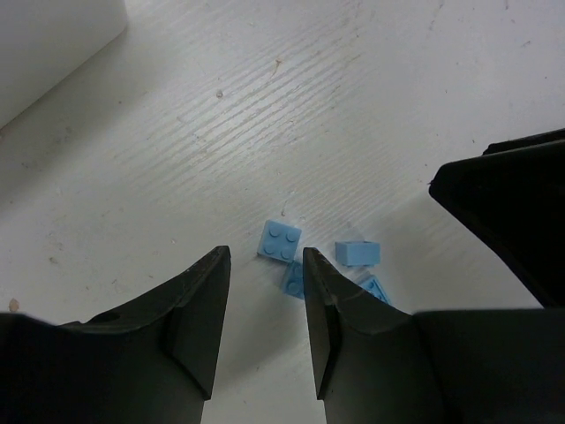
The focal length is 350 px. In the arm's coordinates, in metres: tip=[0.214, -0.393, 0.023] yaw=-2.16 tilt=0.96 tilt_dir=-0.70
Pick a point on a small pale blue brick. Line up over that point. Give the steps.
Small pale blue brick: at (279, 238)
Spot straight below the gripper: (269, 254)
Error right in the image: about 0.004 m
Error up in the image: about 0.006 m
Image right, in the arm's axes = (cos(yaw), sin(yaw)) = (cos(-2.16), sin(-2.16)) = (-0.556, -0.831)
Image up, in the arm's axes = (-sin(yaw), cos(yaw)) = (0.831, -0.556)
Move = error right * image right + error up * image up = 0.004 * (-0.556, -0.831) + 0.006 * (0.831, -0.556) = (0.003, -0.007) m
Target = tip + move = (0.214, -0.393) + (0.003, -0.007) = (0.217, -0.400) m
Length of the move = sqrt(0.003^2 + (-0.007)^2) = 0.008 m
Lined up before moving (within 0.02 m)? 0.008 < 0.02, so yes
